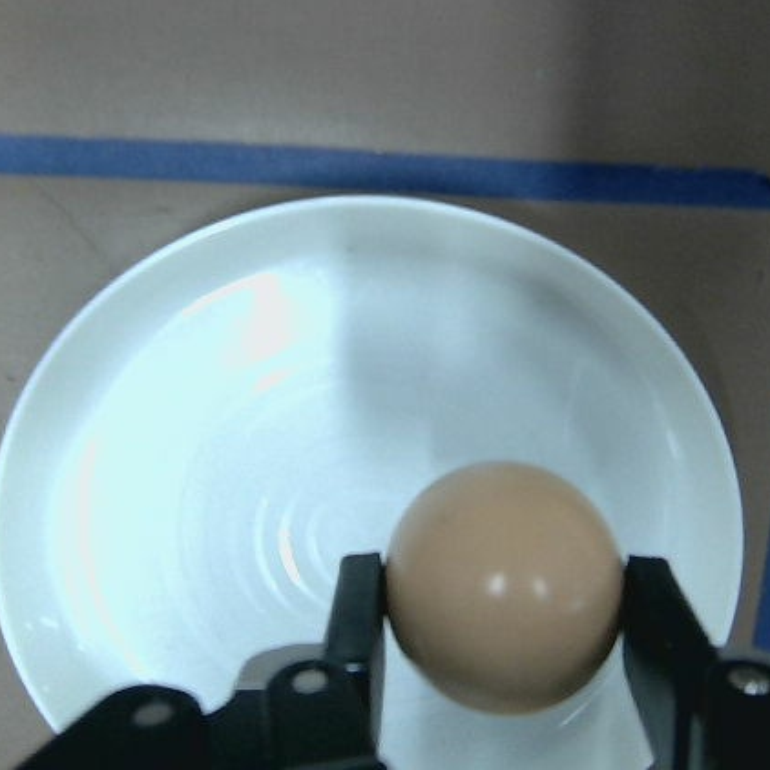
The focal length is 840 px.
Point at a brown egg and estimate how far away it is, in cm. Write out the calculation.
Pixel: (502, 559)
Opposite edges: (503, 462), (503, 712)
Apparent span = 712 - 462 = 250 px
Real span ≈ 4.1 cm
Depth = focal length · real span / apparent span = 840 · 4.1 / 250 = 13.8 cm
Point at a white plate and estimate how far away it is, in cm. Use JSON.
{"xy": [230, 427], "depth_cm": 21.4}
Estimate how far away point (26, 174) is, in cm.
20.6
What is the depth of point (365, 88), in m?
0.202
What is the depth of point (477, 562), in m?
0.135
